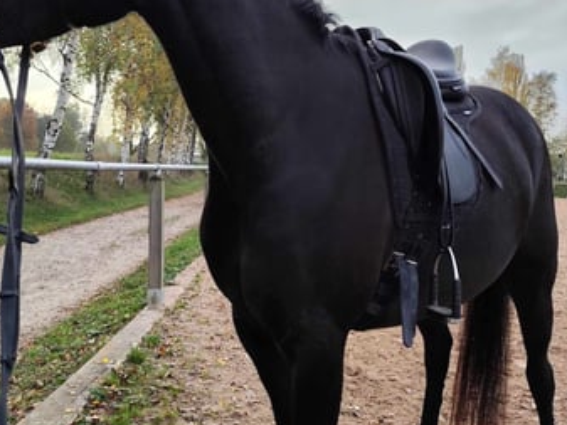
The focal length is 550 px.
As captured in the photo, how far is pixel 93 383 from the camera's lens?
3.79 metres

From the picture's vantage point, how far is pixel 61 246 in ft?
34.1

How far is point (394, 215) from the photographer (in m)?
1.79

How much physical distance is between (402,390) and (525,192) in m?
2.34

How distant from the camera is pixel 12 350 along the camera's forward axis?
130cm

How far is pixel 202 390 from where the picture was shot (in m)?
4.02

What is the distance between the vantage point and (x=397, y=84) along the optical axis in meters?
1.86

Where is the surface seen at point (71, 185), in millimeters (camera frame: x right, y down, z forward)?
(-6639, -937, 16973)

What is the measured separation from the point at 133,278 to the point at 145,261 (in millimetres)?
1445

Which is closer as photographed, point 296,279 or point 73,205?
point 296,279

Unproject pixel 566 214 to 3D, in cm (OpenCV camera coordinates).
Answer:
(1114, -9, 2210)

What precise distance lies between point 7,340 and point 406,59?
4.88 ft

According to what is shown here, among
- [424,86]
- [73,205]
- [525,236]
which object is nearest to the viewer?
[424,86]

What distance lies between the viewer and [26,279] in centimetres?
775

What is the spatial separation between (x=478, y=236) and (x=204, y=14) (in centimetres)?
136

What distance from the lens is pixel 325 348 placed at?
1.66 metres

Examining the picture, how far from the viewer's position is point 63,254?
31.5 feet

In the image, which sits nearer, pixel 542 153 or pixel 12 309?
pixel 12 309

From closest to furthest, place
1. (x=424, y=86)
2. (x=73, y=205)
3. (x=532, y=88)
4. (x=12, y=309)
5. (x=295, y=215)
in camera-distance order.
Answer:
(x=12, y=309) < (x=295, y=215) < (x=424, y=86) < (x=73, y=205) < (x=532, y=88)

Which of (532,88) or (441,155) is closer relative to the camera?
(441,155)

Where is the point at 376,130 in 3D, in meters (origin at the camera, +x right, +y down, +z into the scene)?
(0.30, -0.28, 1.76)

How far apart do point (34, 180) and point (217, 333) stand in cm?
830

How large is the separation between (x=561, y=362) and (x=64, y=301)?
17.2 feet
